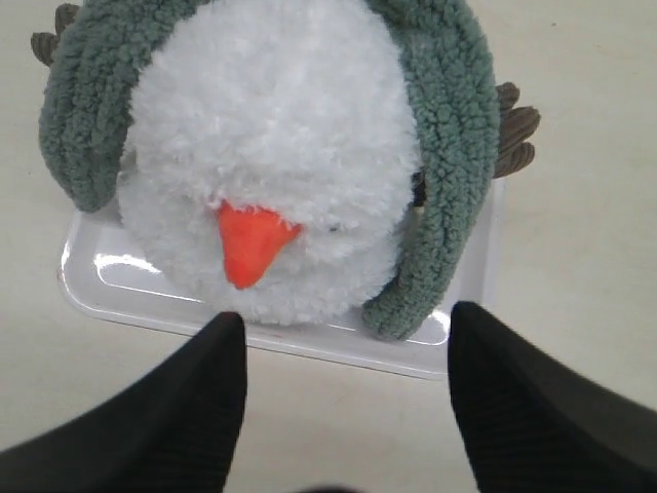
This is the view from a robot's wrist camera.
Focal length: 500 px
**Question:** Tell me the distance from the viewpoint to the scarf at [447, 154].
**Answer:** ~188 millimeters.

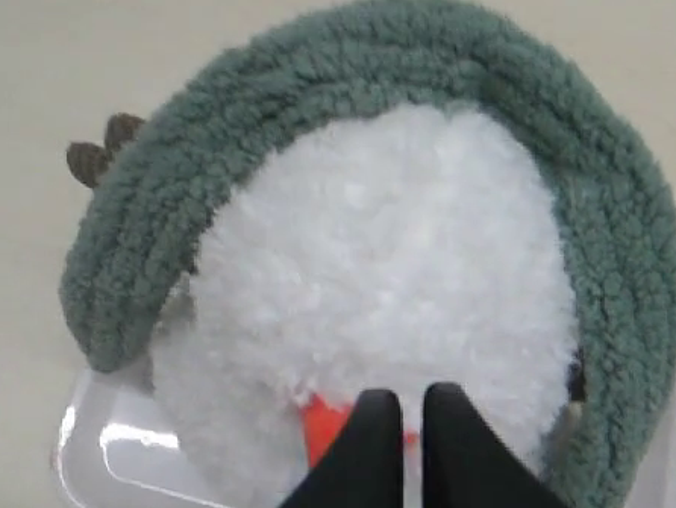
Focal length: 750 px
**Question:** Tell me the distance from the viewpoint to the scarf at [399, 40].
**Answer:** ~192 millimeters.

